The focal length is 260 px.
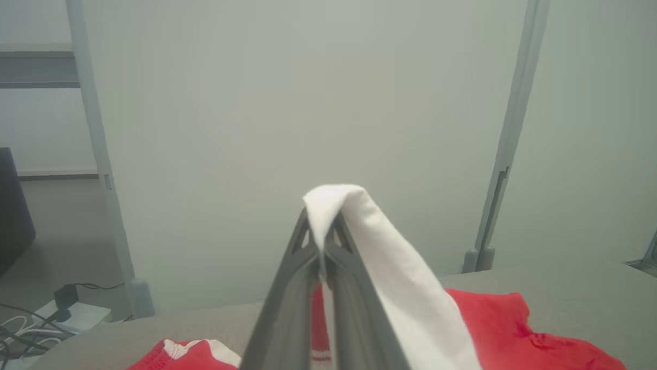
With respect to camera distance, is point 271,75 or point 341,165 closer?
point 271,75

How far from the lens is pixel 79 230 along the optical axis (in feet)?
4.500

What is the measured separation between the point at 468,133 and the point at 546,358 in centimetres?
55.4

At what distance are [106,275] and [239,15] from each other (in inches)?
44.30

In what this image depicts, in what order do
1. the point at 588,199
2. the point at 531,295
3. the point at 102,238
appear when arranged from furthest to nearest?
the point at 102,238
the point at 588,199
the point at 531,295

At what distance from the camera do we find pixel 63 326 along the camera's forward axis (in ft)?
2.414

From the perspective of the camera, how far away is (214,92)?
53.9cm

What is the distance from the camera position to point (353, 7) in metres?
0.549

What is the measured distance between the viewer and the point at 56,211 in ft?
5.117

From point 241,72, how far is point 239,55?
32mm

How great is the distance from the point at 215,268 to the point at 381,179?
1.569ft

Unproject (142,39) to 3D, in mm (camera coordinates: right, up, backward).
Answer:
(-347, 272, -484)

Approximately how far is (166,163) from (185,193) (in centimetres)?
7.5

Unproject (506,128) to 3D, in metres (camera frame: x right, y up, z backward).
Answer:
(0.486, 0.154, -0.725)

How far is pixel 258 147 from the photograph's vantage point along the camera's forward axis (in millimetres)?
593

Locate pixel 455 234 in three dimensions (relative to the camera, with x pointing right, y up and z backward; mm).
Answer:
(384, -148, -796)

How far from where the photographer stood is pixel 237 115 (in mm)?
562

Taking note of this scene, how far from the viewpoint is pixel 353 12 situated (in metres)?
0.552

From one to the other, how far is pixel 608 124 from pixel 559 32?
1.185 ft

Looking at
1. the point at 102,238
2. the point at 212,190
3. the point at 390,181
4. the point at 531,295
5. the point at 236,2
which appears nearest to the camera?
the point at 531,295

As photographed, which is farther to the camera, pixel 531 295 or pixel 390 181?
pixel 390 181

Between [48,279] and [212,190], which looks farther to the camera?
[48,279]

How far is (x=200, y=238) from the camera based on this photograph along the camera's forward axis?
624 mm
